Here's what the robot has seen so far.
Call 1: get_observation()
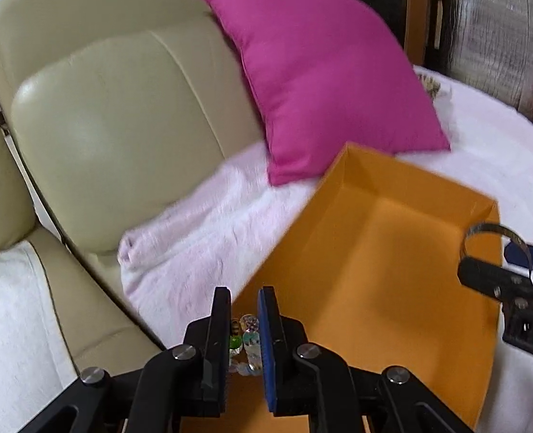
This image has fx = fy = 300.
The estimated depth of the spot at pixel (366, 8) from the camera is 452 mm.
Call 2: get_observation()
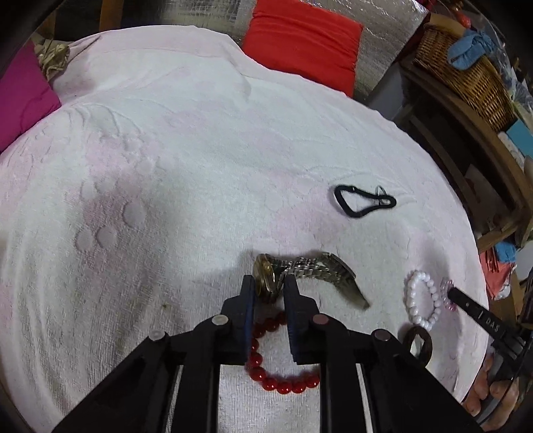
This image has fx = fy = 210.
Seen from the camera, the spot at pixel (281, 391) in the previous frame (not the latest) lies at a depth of 66 mm.
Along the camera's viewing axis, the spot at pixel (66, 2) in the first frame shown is 300 mm out.
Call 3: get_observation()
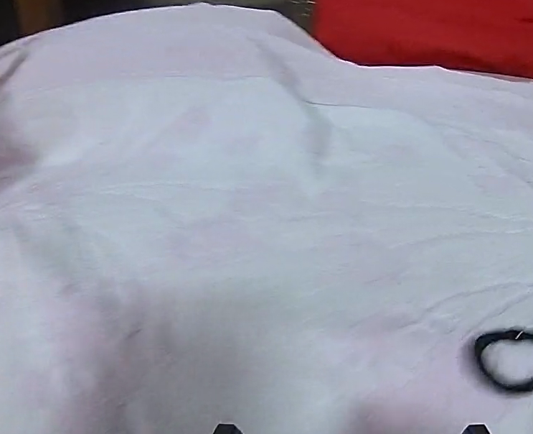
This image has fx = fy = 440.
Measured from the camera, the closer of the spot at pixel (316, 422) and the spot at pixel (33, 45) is the spot at pixel (316, 422).
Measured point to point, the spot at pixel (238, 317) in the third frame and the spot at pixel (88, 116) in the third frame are 328 mm apart.
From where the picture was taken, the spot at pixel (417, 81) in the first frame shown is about 460 mm away.
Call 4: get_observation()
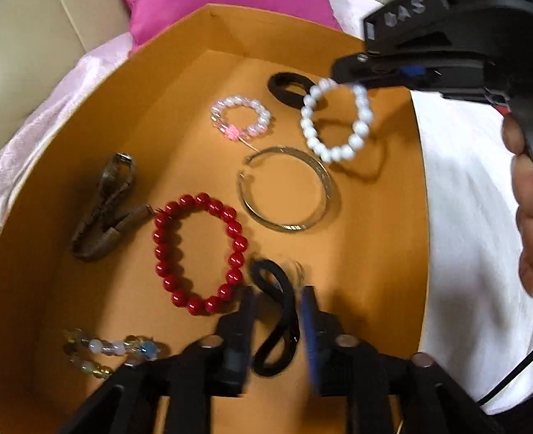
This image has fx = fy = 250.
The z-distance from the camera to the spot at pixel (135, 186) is 146 mm.
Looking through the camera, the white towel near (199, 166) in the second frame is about 154 mm away.
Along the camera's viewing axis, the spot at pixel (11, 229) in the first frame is 336 mm out.
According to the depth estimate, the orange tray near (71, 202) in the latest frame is 121 mm from the camera.
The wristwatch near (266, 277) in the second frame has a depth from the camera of 119 mm.
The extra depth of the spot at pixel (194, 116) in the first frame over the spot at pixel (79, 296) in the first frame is 88 mm.
